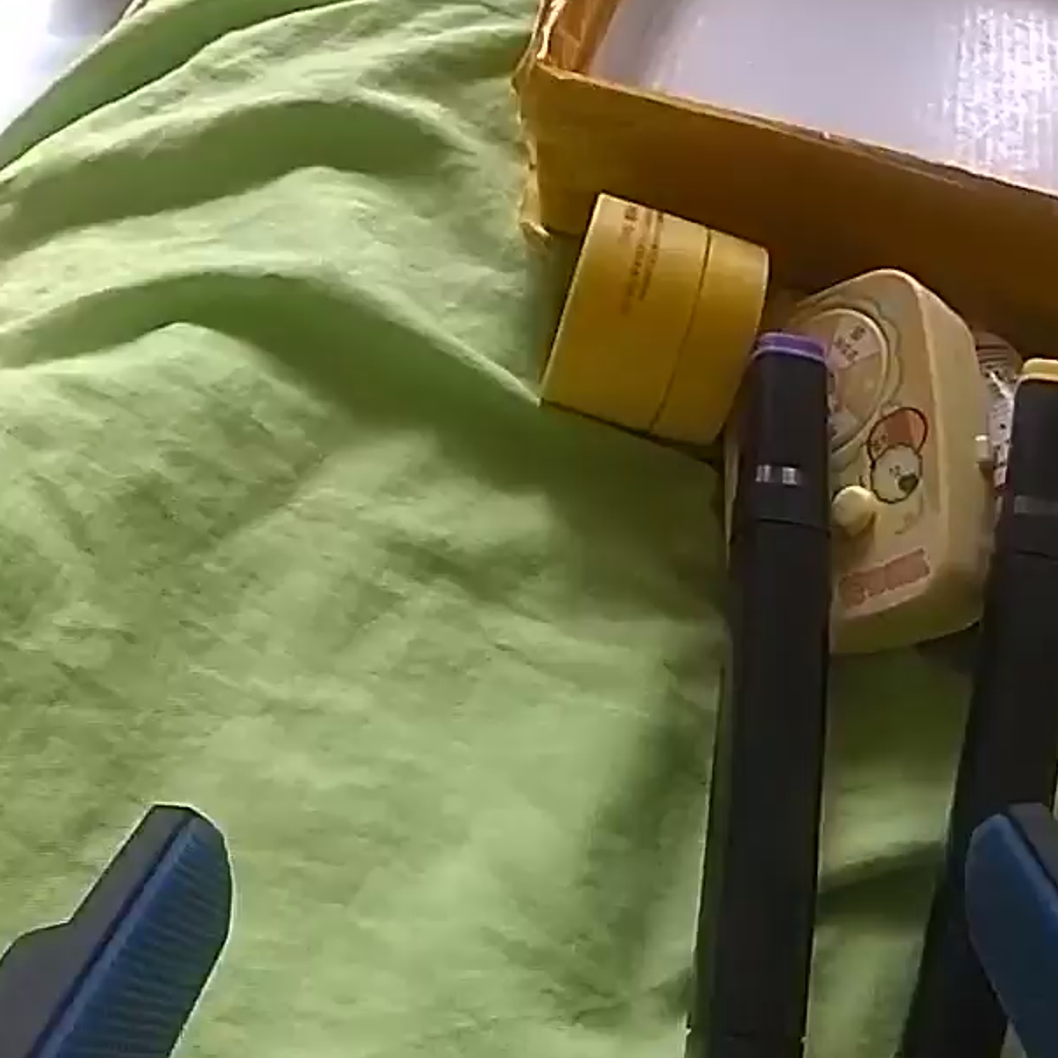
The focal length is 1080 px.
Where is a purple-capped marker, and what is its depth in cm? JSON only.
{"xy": [753, 814], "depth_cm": 14.1}
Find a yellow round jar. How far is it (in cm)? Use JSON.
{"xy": [658, 313], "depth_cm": 17.9}
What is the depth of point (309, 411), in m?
0.189
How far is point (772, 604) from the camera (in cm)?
15.5
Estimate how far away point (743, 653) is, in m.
0.153
